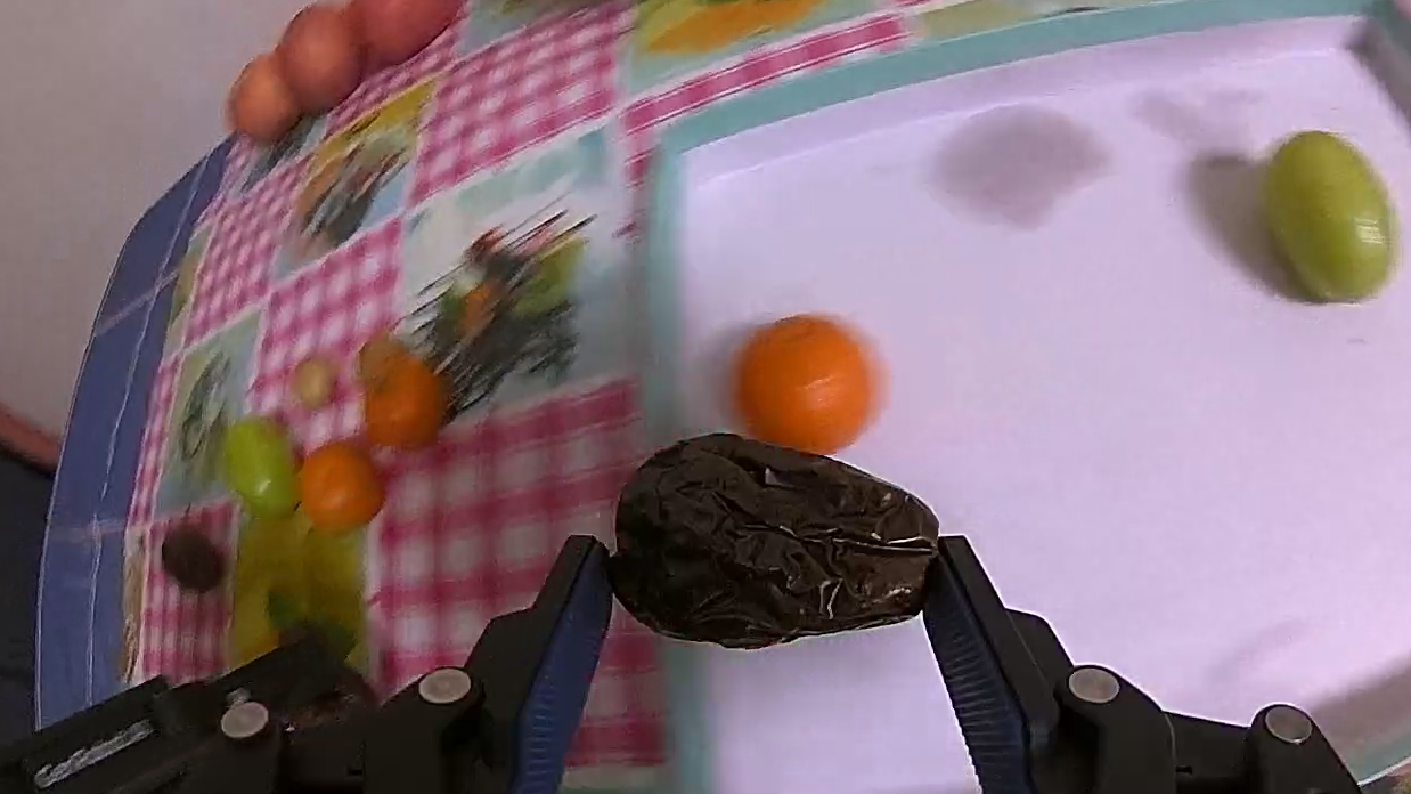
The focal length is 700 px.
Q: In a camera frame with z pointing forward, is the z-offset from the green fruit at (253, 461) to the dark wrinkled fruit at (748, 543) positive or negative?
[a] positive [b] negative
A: b
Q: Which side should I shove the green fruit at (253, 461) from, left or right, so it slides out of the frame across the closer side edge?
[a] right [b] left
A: a
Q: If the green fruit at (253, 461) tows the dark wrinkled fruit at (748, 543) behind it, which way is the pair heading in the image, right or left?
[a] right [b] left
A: b
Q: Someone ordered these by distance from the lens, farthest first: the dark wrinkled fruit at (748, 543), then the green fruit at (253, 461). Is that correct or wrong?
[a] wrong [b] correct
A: a
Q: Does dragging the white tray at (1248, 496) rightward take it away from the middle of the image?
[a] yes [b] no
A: a
